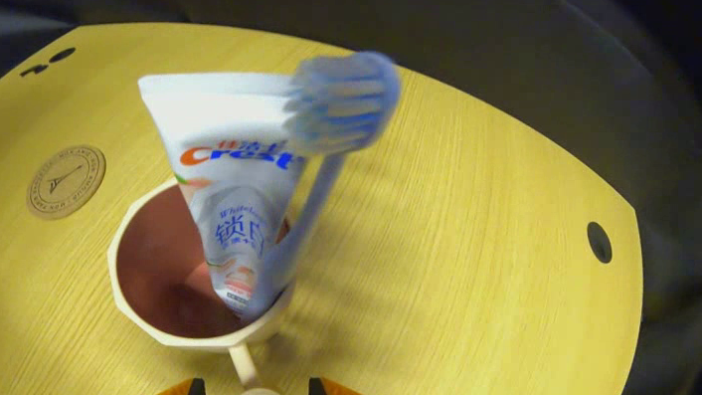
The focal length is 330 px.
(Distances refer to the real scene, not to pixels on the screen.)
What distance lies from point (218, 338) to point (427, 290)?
157mm

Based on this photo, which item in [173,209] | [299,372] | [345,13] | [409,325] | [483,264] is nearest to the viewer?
[173,209]

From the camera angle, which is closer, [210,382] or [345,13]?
[210,382]

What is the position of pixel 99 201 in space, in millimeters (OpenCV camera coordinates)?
(-194, -4, 194)

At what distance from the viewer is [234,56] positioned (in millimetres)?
339

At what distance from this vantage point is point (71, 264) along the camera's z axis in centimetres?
15.9

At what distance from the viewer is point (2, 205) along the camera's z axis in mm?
167

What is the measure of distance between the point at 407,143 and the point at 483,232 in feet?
0.356

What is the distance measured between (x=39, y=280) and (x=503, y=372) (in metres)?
0.360

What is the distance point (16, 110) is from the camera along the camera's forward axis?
24.5 cm

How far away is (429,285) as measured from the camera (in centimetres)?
20.9

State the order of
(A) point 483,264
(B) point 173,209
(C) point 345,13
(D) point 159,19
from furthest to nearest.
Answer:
(D) point 159,19 > (C) point 345,13 > (A) point 483,264 > (B) point 173,209

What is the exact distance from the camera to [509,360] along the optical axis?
0.614 feet

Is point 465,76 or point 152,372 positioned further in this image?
point 465,76

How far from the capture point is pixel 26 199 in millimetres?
178

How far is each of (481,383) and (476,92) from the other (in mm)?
346

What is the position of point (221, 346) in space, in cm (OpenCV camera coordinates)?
(-3.9, 5.4, 8.4)

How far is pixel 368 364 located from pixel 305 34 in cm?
41.9

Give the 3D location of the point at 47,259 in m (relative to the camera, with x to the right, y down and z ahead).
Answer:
(-0.226, 0.046, 0.155)

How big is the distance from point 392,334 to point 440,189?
0.138m

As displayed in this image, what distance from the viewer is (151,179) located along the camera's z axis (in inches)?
8.46

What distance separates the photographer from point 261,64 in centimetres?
33.2

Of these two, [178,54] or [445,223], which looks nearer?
[445,223]
